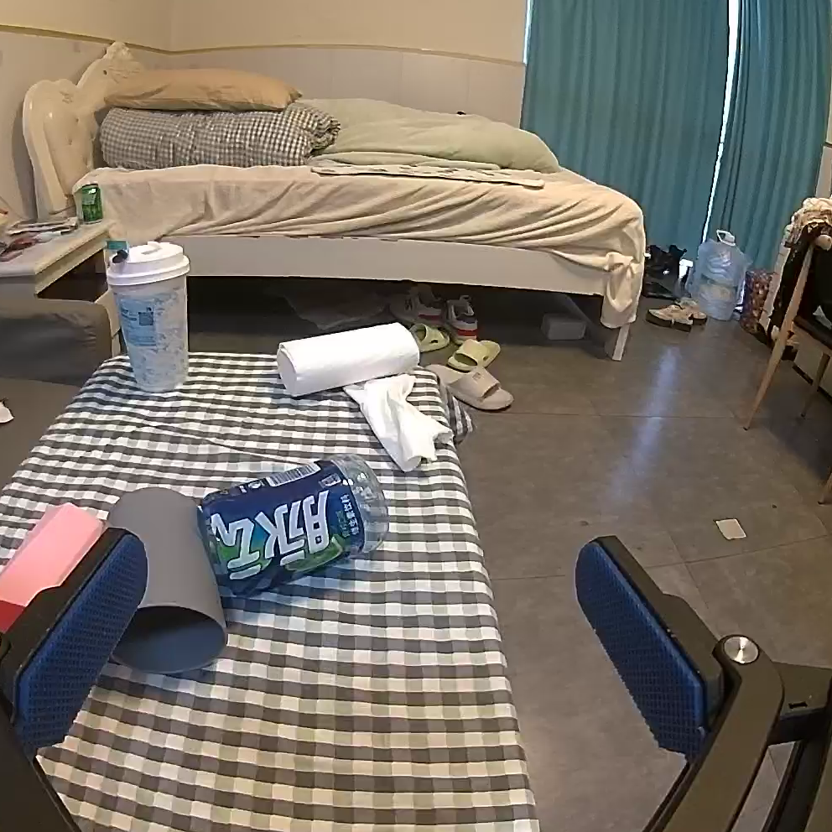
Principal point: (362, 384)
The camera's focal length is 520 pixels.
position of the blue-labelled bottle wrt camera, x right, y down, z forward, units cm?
(-5.1, 8.5, 29.6)

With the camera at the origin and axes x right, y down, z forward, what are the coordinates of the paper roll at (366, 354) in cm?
(0.2, -3.2, 53.5)

